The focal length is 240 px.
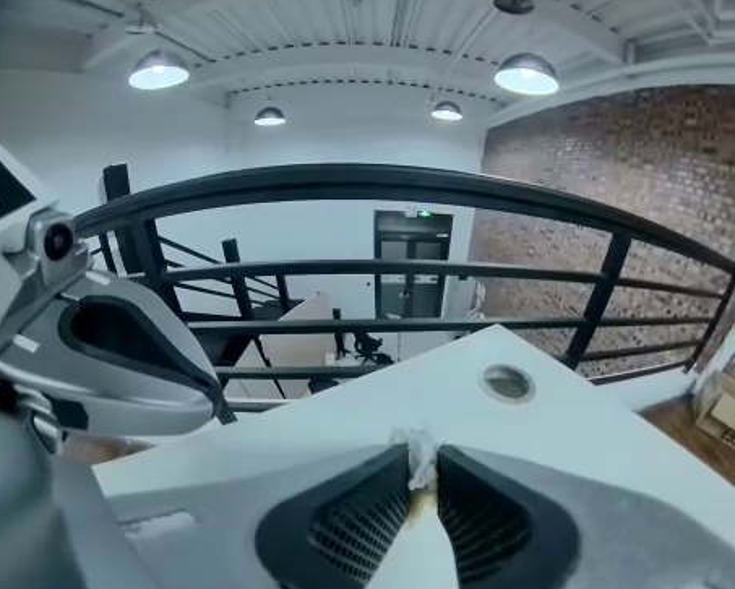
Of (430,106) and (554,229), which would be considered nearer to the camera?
(554,229)

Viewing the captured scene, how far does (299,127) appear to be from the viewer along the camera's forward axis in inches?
188.30

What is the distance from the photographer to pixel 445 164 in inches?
201.15

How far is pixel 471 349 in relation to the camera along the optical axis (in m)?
0.284

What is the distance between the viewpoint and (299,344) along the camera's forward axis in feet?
15.383

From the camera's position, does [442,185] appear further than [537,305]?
No

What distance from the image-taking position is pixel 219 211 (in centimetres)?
527.0

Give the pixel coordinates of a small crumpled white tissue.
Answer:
[421,456]

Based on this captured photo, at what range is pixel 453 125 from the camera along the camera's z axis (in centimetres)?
470.7

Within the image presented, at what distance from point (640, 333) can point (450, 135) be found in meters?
5.218

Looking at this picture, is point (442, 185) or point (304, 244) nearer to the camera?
point (442, 185)

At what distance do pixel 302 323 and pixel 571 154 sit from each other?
364.8cm

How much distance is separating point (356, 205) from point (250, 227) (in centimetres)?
238.2

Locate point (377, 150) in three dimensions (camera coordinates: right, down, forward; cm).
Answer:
(10.5, -307.9, 500.6)

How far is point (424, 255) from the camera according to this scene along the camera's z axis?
6249mm

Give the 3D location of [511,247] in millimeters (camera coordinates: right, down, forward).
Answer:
(2526, -911, 3899)

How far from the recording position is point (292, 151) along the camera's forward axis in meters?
4.992

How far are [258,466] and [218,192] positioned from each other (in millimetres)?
575
